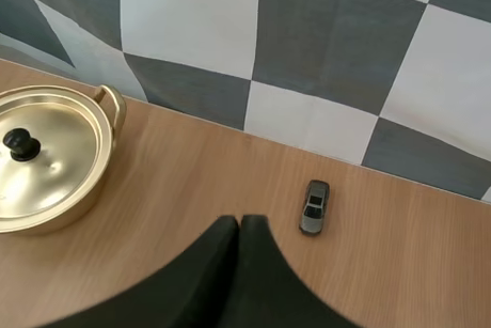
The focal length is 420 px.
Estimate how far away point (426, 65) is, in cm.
40.3
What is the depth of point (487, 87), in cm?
39.3
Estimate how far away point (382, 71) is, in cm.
42.7
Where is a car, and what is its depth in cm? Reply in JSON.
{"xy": [318, 189], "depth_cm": 47.9}
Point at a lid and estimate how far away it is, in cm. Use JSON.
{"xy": [26, 154], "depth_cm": 40.5}
